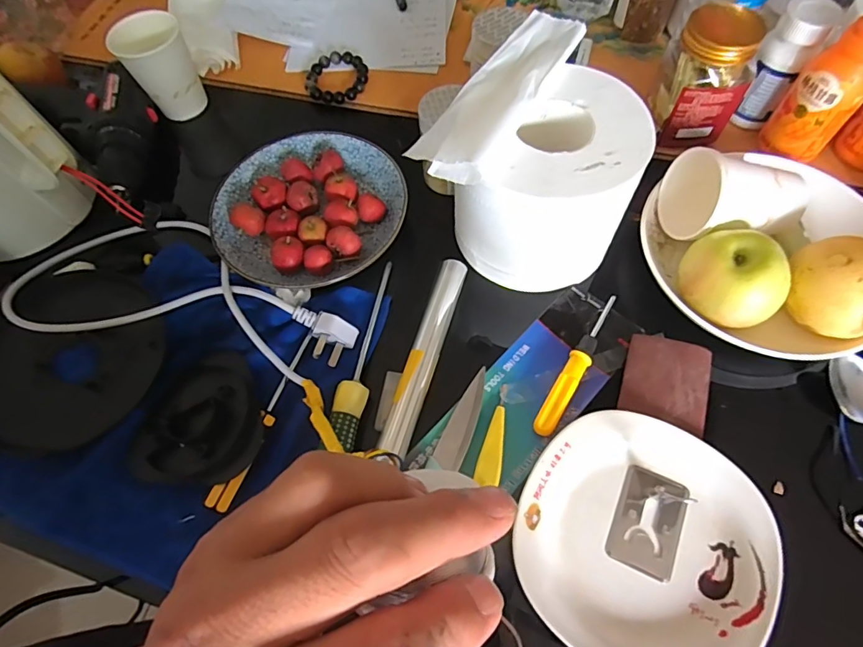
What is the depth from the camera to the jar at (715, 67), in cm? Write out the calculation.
Edge pixels: (726, 2), (679, 151)
Physical span across the line of sight: about 14.6 cm
Apparent span = sqrt((726 - 679)^2 + (151 - 2)^2) = 156 px
Focal length: about 480 px
Depth = focal length * physical span / apparent span = 480 * 14.6 / 156 = 44.9 cm
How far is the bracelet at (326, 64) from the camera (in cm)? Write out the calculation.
Edge pixels: (305, 78), (368, 78)
Physical span across the line of sight: about 7.3 cm
Apparent span = 368 - 305 = 63 px
Depth = focal length * physical span / apparent span = 480 * 7.3 / 63 = 55.6 cm
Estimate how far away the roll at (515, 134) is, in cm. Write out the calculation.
Edge pixels: (629, 86), (466, 261)
Physical span across the line of sight: about 19.7 cm
Apparent span = sqrt((629 - 466)^2 + (261 - 86)^2) = 239 px
Depth = focal length * physical span / apparent span = 480 * 19.7 / 239 = 39.6 cm
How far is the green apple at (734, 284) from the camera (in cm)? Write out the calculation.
Edge pixels: (676, 278), (791, 278)
Physical span across the line of sight: about 9.0 cm
Apparent span = 791 - 676 = 115 px
Depth = focal length * physical span / apparent span = 480 * 9.0 / 115 = 37.6 cm
